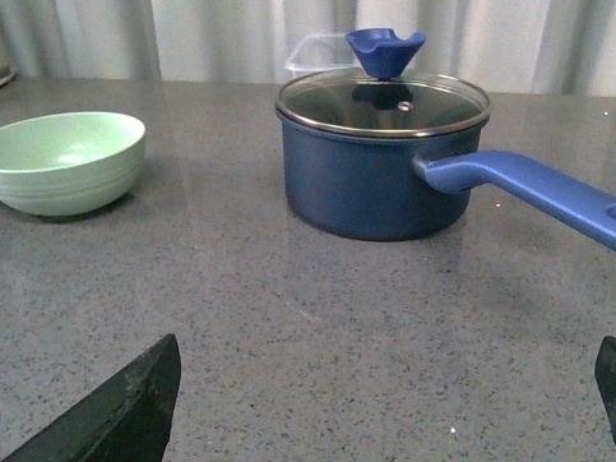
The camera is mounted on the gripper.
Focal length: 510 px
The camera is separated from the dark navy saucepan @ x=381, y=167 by 35 cm.
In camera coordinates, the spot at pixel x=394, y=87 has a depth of 43 cm.
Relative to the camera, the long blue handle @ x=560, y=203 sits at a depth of 24 cm.
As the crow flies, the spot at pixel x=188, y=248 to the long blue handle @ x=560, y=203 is 26 cm.
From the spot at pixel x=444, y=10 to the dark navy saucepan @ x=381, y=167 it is 49 cm.
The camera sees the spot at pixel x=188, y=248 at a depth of 39 cm.
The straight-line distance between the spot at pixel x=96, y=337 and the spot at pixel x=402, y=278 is 20 cm.
